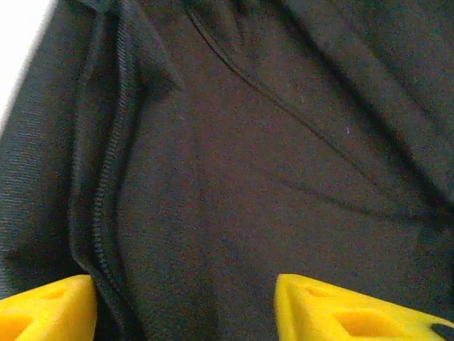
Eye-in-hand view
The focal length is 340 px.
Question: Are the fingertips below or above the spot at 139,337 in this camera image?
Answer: The fingertips appear above the spot at 139,337 in the camera image.

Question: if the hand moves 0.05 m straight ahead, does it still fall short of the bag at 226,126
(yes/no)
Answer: Yes.

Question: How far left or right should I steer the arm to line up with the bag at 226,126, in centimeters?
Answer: For the bag at 226,126: 2.2 cm right.

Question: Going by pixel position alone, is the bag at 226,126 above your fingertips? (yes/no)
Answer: Yes.

